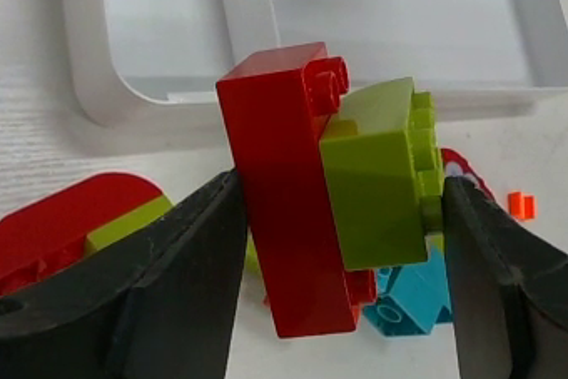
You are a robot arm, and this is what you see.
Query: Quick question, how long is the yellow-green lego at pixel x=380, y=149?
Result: 0.044 meters
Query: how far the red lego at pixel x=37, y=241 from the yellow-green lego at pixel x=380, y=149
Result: 0.135 meters
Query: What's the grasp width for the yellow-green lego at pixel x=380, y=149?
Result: 0.025 meters
